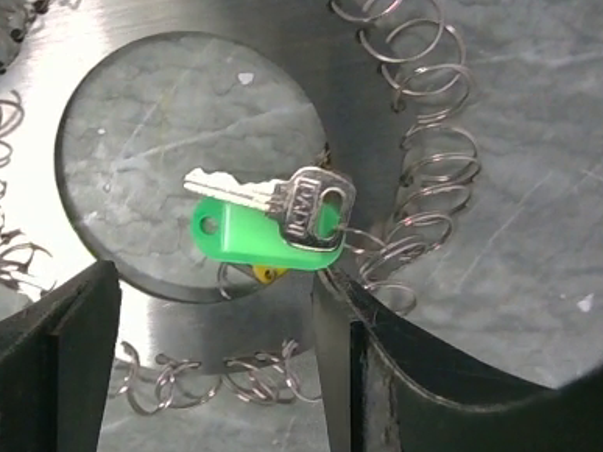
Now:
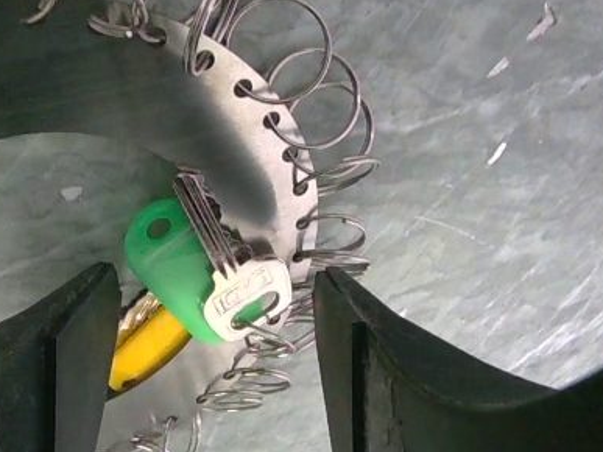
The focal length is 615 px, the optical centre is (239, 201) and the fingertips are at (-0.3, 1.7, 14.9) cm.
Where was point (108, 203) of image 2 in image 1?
[272, 92]
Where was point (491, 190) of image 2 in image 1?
out of view
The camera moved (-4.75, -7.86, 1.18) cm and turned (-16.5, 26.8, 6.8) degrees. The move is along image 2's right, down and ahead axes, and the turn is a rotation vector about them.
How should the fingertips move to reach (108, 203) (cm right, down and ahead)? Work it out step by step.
In image 1: (272, 92)
Lens distortion: small
With the camera's turn undone = (272, 92) rotated by (16.5, -26.8, -6.8) degrees = (-76, -116)
Disparity in y = -116 - 203 = -319 px
Pixels from centre = -116 - 201 = -317 px
Depth = (focal length * move down - pixels from centre * move ahead) / disparity = (615 * (-7.86) - (-317) * 1.18) / (-319) = (-4833.9 - (-374.06)) / (-319) = -4459.84 / (-319) = 14.0 cm
Right of the camera = (x - centre x) * depth / focal length = (108 - 239) * 14.0 / 615 = -3.0 cm
Down from the camera = (y - centre y) * depth / focal length = (203 - 201) * 14.0 / 615 = 0.0 cm
Offset = (right, down, depth) - fingertips = (-3.0, 0.0, 14.0) - (-0.3, 1.7, 14.9) = (-2.7, -1.7, -0.9) cm
Would the fingertips close on that exact spot? maybe
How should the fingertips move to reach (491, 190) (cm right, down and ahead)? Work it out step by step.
In image 1: out of view, so can't triangulate
Depth by eye ≈ 19.9 cm
Right of the camera = (x - centre x) * depth / focal length = (491 - 239) * 19.9 / 615 = 8.2 cm
Down from the camera = (y - centre y) * depth / focal length = (190 - 201) * 19.9 / 615 = -0.4 cm
Offset = (right, down, depth) - fingertips = (8.2, -0.4, 19.9) - (-0.3, 1.7, 14.9) = (8.5, -2.1, 5.0) cm
Would the fingertips close on that exact spot? no
